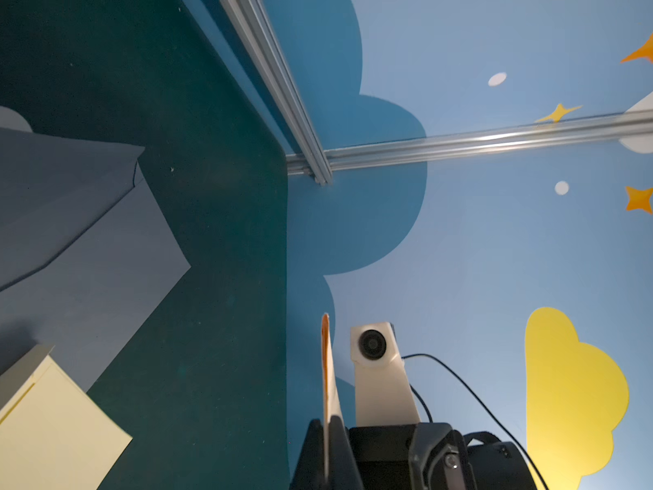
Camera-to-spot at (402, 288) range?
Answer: 59.3 centimetres
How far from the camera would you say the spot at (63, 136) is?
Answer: 18.8 centimetres
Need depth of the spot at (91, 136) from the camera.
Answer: 20.6 centimetres
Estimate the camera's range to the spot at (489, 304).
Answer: 56.2 centimetres
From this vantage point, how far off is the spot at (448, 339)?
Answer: 56.4 centimetres
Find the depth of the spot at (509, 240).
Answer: 57.5 centimetres
